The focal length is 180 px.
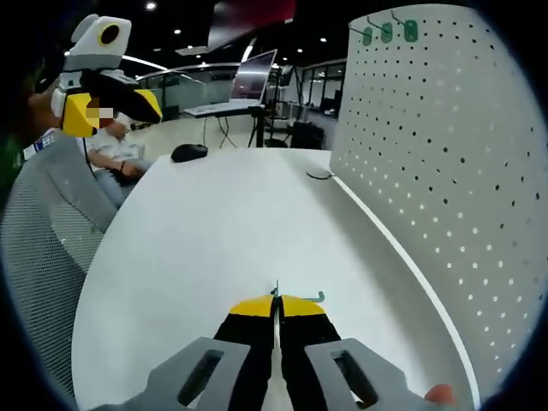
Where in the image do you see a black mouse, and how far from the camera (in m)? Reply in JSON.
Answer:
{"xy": [190, 152], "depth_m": 0.391}

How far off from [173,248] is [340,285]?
18.9cm

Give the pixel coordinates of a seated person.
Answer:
[120, 158]

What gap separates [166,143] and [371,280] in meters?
3.96

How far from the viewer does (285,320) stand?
0.07m

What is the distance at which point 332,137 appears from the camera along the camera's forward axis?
6.901 feet

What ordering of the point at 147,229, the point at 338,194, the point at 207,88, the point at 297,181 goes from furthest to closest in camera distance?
1. the point at 207,88
2. the point at 297,181
3. the point at 338,194
4. the point at 147,229

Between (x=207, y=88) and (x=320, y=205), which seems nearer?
(x=320, y=205)

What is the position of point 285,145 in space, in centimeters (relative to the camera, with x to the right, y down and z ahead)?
(15.9, -122.7, 320.0)

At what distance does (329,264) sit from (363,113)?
251 mm

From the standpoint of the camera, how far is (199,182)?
0.31 m

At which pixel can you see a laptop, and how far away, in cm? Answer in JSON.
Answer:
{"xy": [253, 81], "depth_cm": 59.4}

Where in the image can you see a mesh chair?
(43, 257)

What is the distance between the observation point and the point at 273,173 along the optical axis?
36.7 cm

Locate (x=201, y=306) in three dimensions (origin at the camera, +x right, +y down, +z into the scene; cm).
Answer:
(-6.7, 8.4, 13.5)

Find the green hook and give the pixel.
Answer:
(309,299)

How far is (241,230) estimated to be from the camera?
0.22 m

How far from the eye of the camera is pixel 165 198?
0.856 feet

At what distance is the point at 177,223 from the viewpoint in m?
0.22

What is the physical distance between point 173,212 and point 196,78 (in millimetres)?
6413

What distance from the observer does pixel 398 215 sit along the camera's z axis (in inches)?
8.30

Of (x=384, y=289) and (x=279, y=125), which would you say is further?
(x=279, y=125)
